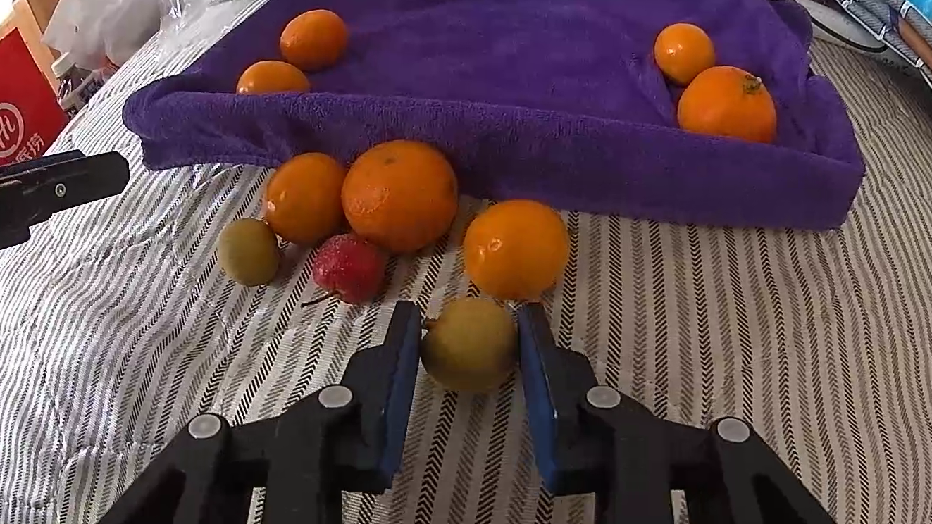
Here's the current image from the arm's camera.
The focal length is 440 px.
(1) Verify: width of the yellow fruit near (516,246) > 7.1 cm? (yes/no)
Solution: no
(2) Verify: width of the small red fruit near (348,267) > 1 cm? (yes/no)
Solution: yes
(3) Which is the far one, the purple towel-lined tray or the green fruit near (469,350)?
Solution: the purple towel-lined tray
